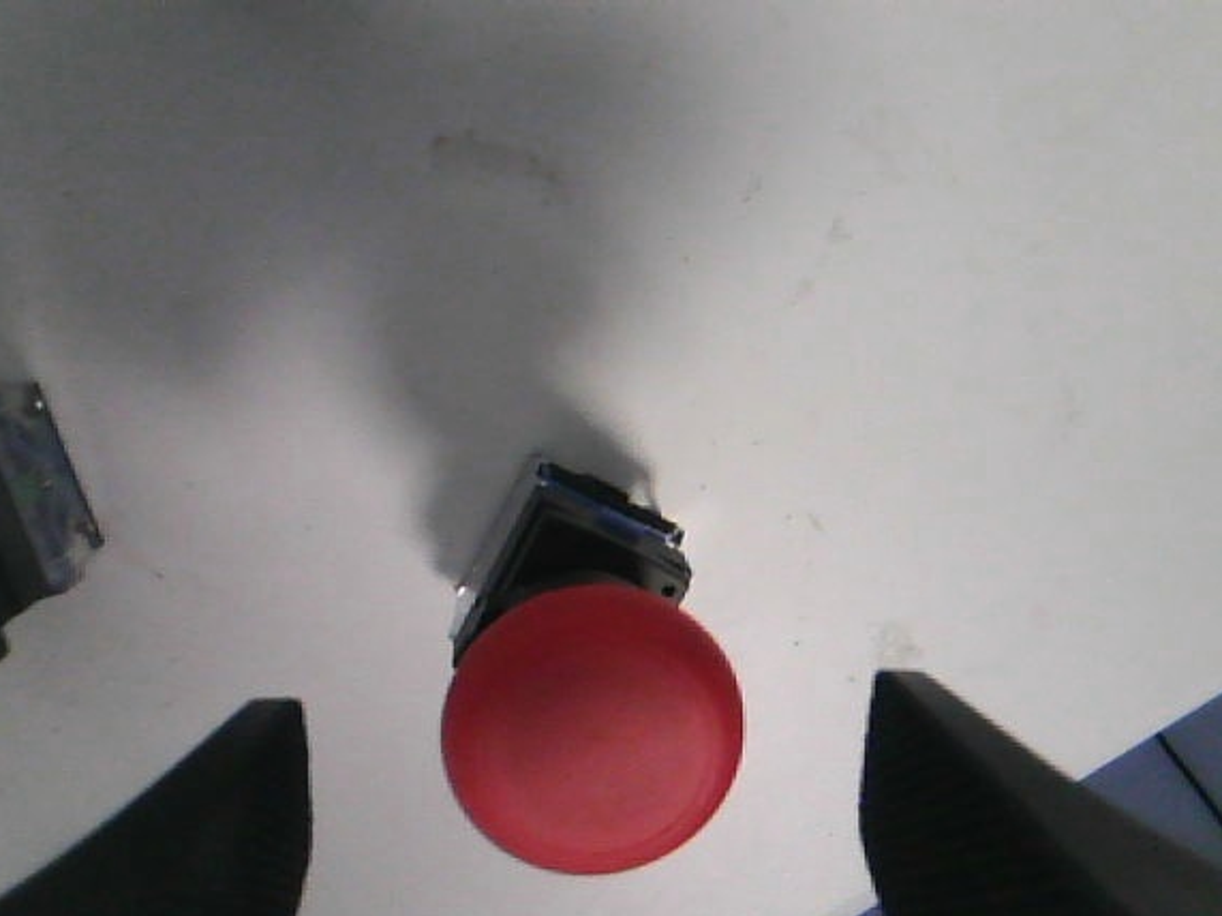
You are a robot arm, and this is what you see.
[request] Could you tell me the width of the red button, in m? Tell me briefly.
[reply] Around 0.038 meters across.
